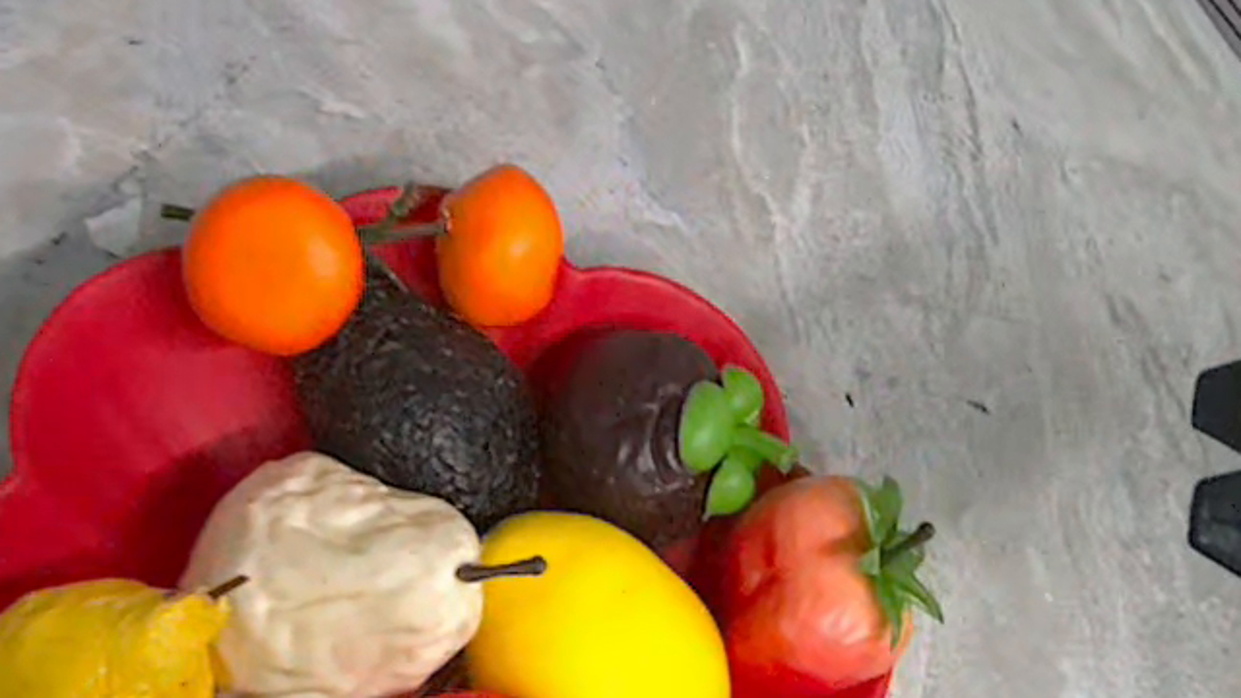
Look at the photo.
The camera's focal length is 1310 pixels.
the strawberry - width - 0.056 metres
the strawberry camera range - 0.359 metres
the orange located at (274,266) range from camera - 0.328 metres
